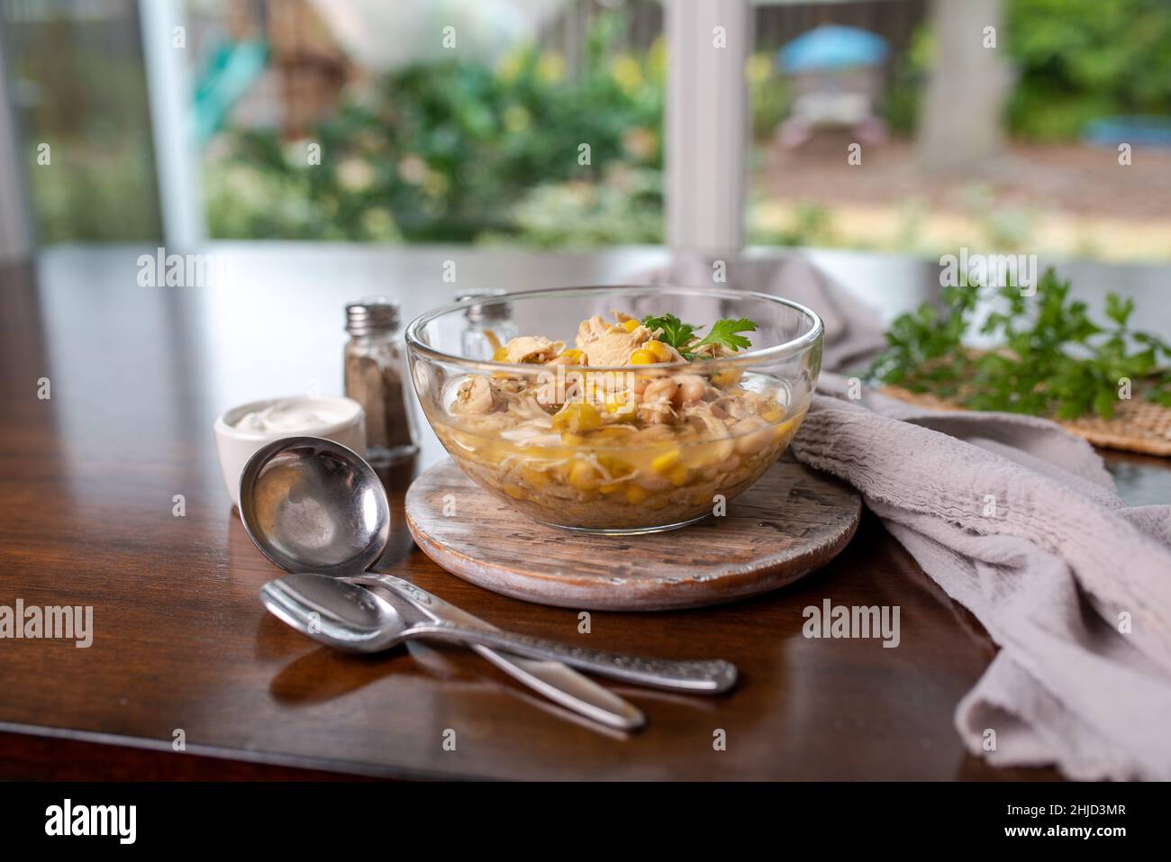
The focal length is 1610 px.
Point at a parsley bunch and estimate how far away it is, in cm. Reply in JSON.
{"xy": [689, 334], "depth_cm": 70.6}
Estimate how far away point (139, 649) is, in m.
0.635
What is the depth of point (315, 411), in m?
0.790
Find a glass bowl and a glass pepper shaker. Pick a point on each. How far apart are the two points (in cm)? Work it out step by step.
Glass bowl: at (613, 408), depth: about 65.6 cm
Glass pepper shaker: at (379, 378), depth: about 82.2 cm
Difference in the image plane: about 11.8 cm
Depth difference = 82.2 - 65.6 = 16.6 cm
Distance = sqrt(difference in the image plane^2 + depth difference^2) = sqrt(11.8^2 + 16.6^2) = 20.4 cm
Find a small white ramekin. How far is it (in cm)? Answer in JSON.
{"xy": [253, 440], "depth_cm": 73.8}
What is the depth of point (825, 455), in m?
0.740
